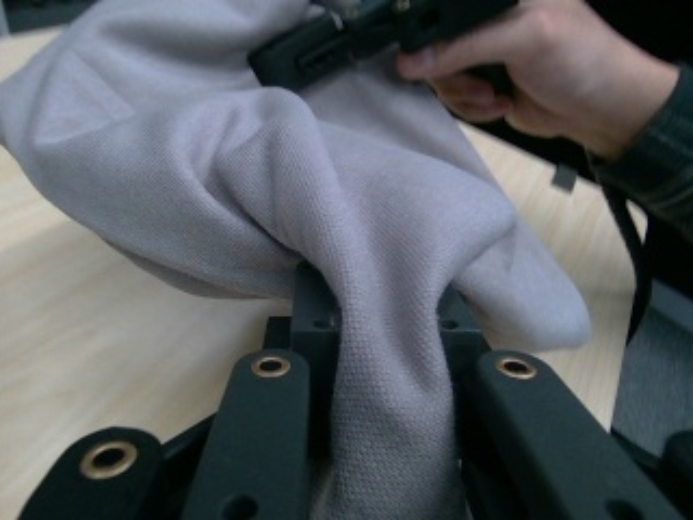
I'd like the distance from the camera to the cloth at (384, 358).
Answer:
approximately 7.8 cm
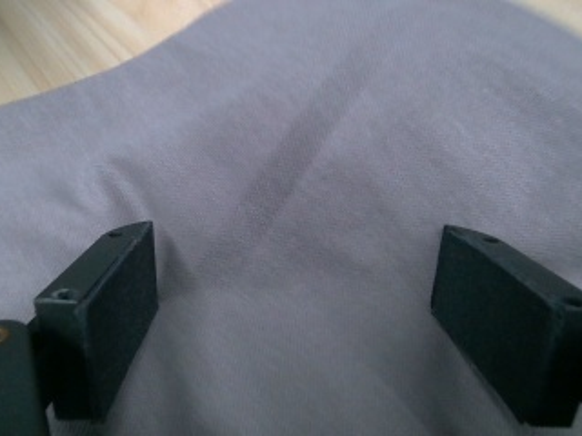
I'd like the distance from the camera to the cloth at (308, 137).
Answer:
approximately 14.1 cm
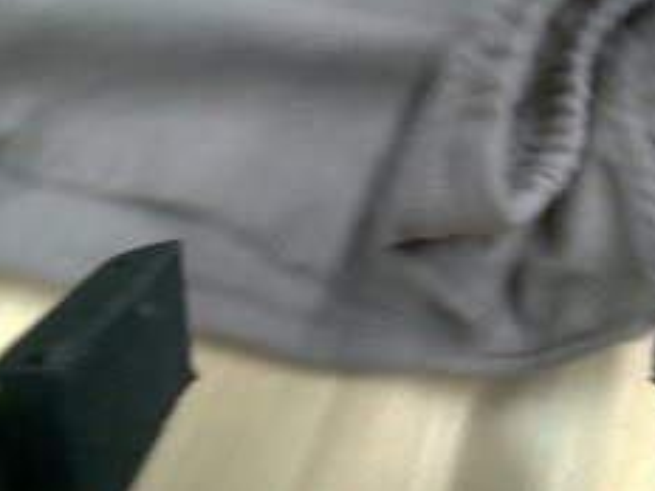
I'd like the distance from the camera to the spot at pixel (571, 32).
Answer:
approximately 15.1 cm
